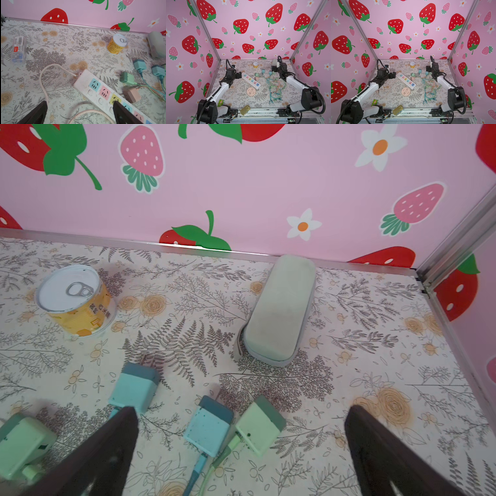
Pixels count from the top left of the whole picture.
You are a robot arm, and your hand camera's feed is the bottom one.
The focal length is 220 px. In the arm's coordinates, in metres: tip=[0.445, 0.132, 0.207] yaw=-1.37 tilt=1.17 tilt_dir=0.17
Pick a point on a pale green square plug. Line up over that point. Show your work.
Pale green square plug: at (15, 443)
Spot straight below the gripper: (229, 465)
Error right in the picture ~ -0.215 m
Error up in the picture ~ 0.016 m
Picture right, in the arm's axes = (cos(yaw), sin(yaw)) = (cos(-1.37), sin(-1.37)) = (0.199, -0.980)
Picture up, in the arm's axes = (-sin(yaw), cos(yaw)) = (0.980, 0.199)
Move = error right * picture right + error up * picture up = -0.215 * (0.199, -0.980) + 0.016 * (0.980, 0.199) = (-0.027, 0.214) m
New position = tip + move = (0.445, 0.132) + (-0.027, 0.214) = (0.418, 0.346) m
Distance to move = sqrt((-0.027)**2 + 0.214**2) = 0.216 m
Lined up to begin with (within 0.02 m)? 0.216 >= 0.02, so no
